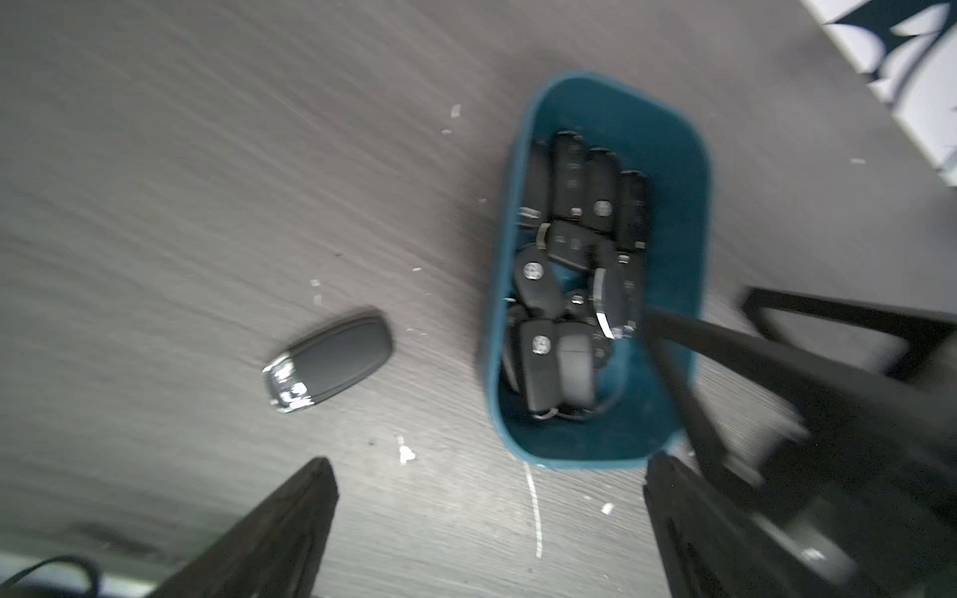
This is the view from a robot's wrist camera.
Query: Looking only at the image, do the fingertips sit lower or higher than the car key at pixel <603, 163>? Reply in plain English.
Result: The fingertips are lower in the image.
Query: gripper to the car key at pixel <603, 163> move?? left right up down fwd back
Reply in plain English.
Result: 9.9 cm right, 4.9 cm up and 23.4 cm forward, gripper frame.
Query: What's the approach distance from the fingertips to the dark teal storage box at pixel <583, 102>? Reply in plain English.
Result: About 21.3 cm along the axis.
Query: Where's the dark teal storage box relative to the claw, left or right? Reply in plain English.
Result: Right!
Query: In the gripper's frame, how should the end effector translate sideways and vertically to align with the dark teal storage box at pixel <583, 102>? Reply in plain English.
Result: In the tool frame, pointing the fingers straight at the dark teal storage box at pixel <583, 102> calls for a shift of 7.1 cm right and 9.1 cm up.
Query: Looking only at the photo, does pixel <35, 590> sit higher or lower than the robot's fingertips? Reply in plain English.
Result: Pixel <35, 590> is lower in the photo.
